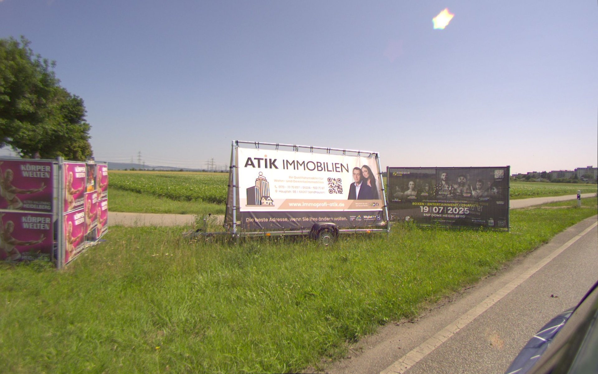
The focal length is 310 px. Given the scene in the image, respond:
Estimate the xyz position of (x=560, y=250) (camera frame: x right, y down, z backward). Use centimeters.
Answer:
(590, 143, -688)

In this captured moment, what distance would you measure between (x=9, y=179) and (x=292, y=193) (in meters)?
5.23

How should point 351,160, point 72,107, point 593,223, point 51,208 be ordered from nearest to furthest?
1. point 51,208
2. point 351,160
3. point 593,223
4. point 72,107

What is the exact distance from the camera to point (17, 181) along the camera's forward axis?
535 centimetres

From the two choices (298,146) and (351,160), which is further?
(351,160)

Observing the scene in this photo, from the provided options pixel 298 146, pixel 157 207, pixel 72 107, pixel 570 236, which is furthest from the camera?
pixel 72 107

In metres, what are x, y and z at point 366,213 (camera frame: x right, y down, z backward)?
(1.78, 0.72, -7.76)

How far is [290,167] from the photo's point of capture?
7.36m

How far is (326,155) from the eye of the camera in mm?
7837

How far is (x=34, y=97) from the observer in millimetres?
23216

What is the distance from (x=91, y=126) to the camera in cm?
4593

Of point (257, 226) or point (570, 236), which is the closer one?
point (257, 226)

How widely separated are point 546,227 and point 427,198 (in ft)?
11.6

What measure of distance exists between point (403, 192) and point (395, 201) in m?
0.39

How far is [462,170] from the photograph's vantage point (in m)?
9.40

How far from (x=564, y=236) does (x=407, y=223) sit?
416cm

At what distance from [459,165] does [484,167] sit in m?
0.65

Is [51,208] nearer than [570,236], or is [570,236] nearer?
[51,208]

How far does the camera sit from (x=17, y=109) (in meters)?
22.2

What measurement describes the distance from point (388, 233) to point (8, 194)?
7863 mm

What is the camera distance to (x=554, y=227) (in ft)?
30.9

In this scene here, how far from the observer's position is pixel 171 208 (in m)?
14.7

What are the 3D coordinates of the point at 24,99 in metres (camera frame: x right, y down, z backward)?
(-19.69, -5.90, -22.53)
